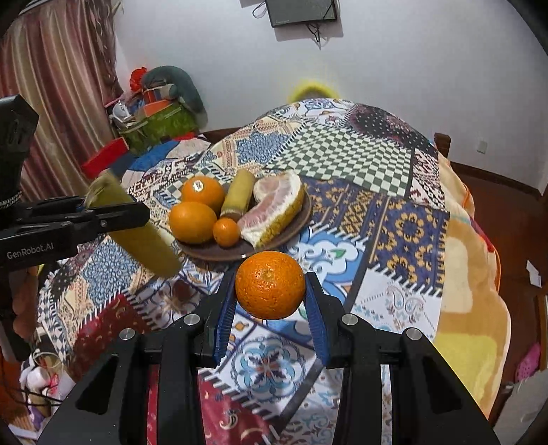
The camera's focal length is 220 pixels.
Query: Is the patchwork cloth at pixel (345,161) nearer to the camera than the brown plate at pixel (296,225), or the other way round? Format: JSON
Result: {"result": "brown plate"}
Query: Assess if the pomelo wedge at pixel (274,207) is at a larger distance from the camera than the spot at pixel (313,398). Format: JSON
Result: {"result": true}
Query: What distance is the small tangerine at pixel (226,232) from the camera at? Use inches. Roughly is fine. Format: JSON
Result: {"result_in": 10}
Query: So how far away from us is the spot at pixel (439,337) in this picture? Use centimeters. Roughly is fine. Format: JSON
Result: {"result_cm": 14}
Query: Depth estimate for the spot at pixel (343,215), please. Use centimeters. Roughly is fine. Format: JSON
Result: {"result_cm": 27}
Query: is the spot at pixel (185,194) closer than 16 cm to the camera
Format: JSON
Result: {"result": false}
